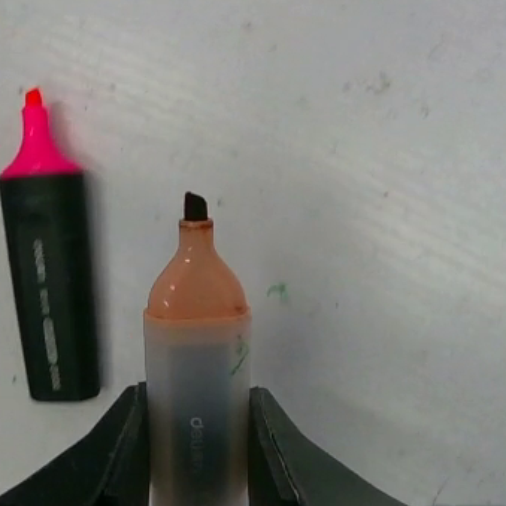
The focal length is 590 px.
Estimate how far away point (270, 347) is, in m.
0.19
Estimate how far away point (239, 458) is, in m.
0.13
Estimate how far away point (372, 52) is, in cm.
17.1
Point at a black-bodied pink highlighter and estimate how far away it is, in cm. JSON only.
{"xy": [45, 208], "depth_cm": 17.7}
